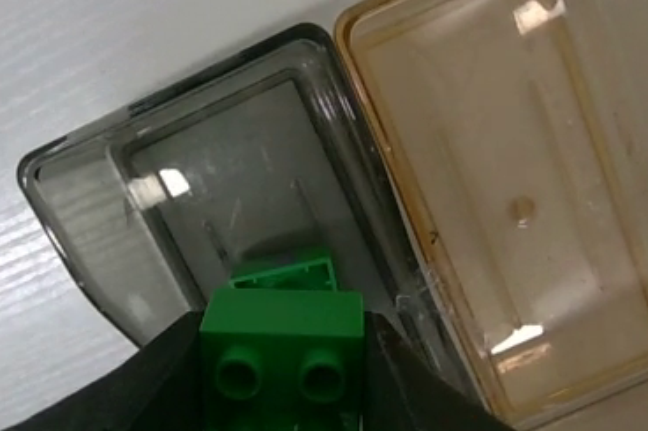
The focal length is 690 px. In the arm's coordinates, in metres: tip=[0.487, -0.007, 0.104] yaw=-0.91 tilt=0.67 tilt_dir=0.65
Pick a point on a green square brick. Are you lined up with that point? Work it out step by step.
Green square brick: at (282, 387)
Going straight down, the gripper lands at: (282, 330)
Error right in the picture ≈ 0.001 m
Error up in the picture ≈ -0.007 m
Picture right, in the arm's axes = (cos(yaw), sin(yaw)) = (cos(-0.91), sin(-0.91)) = (0.614, -0.790)
Picture up, in the arm's axes = (-sin(yaw), cos(yaw)) = (0.790, 0.614)
Move = error right × picture right + error up × picture up = 0.001 × (0.614, -0.790) + (-0.007) × (0.790, 0.614) = (-0.005, -0.005) m
Target = tip + move = (0.487, -0.007) + (-0.005, -0.005) = (0.482, -0.012) m
Length of the move = √((-0.005)² + (-0.005)²) = 0.007 m
Lined up (within 0.02 m)? 0.007 < 0.02, so yes
